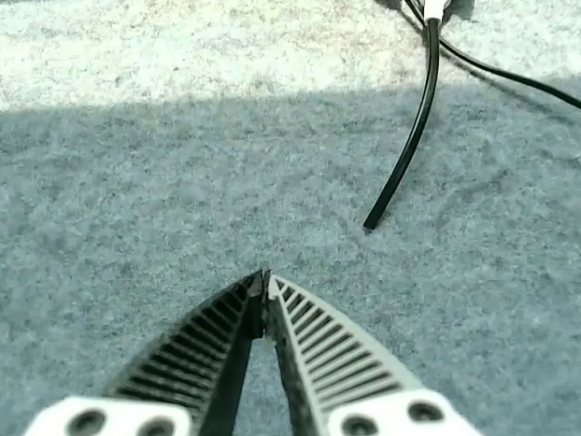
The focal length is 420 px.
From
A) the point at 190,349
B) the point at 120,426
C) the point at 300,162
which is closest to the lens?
the point at 120,426

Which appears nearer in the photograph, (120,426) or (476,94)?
(120,426)

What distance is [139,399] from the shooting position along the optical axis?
0.263 ft

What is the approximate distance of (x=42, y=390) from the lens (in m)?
0.169

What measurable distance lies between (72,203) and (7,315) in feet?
0.181

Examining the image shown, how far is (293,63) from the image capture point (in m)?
0.234

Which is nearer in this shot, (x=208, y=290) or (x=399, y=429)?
(x=399, y=429)

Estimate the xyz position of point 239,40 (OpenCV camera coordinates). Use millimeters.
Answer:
(-29, -101, 240)

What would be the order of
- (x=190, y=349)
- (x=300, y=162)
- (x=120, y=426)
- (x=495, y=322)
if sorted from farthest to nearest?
(x=300, y=162), (x=495, y=322), (x=190, y=349), (x=120, y=426)

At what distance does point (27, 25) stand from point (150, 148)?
0.121 m

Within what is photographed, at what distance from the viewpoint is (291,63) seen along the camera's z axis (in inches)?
9.20

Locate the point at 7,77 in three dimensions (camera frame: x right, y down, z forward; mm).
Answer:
(-156, -78, 232)

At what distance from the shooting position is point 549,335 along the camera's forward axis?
17.8 centimetres

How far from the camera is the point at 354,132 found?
0.215 meters

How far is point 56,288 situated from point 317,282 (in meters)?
0.114

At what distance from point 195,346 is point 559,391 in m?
0.154

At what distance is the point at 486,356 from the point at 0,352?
0.202 m

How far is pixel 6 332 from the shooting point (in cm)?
17.8

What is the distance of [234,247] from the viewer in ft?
0.629

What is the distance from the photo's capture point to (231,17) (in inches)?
9.75

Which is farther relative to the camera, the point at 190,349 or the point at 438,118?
the point at 438,118

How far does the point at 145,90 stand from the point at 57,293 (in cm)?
11.3

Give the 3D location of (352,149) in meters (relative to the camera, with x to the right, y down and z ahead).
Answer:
(0.031, -0.034, 0.211)
